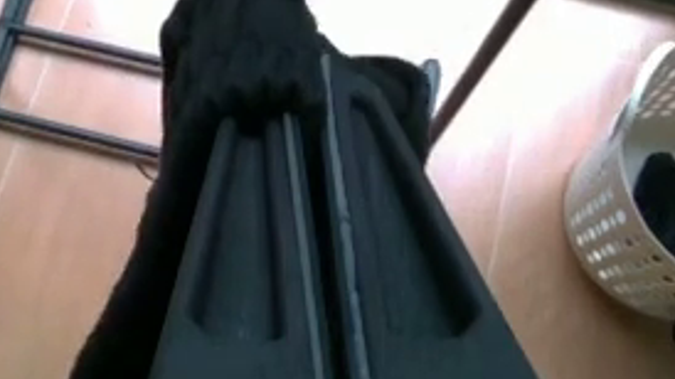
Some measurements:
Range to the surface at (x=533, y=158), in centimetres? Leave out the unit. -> 146.1
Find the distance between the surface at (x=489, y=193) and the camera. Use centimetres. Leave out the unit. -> 143.6
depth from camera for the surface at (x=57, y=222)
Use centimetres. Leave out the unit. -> 132.2
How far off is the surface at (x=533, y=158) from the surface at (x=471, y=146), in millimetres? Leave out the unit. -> 110
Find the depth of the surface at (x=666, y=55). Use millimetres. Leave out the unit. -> 1081
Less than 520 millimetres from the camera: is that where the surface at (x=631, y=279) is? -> no
